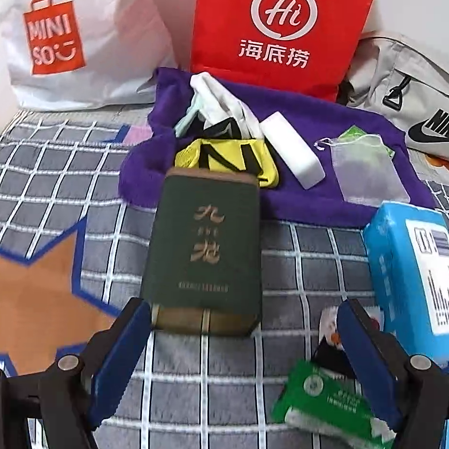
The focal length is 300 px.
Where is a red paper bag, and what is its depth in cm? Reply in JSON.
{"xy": [283, 6], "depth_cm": 29.9}
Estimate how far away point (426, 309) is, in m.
0.204
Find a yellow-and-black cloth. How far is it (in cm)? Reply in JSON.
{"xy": [230, 160], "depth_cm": 30.9}
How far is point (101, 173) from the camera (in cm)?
29.1
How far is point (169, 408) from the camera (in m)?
0.180
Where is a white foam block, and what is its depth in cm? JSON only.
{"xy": [292, 146], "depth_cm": 29.7}
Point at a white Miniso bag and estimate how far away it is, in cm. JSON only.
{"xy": [76, 21], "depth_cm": 22.2}
